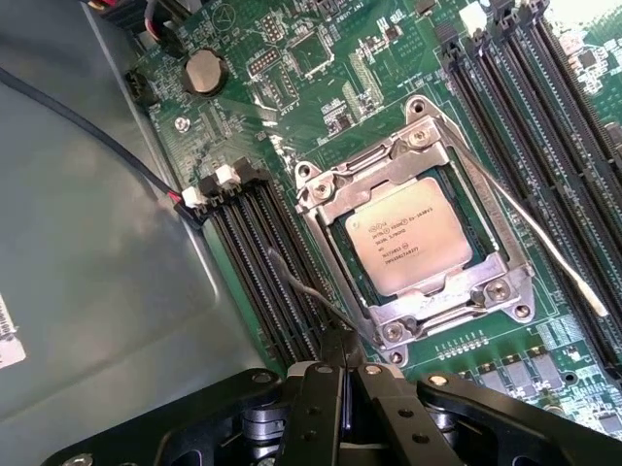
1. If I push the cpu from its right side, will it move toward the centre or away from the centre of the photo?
toward the centre
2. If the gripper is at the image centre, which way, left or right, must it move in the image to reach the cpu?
right
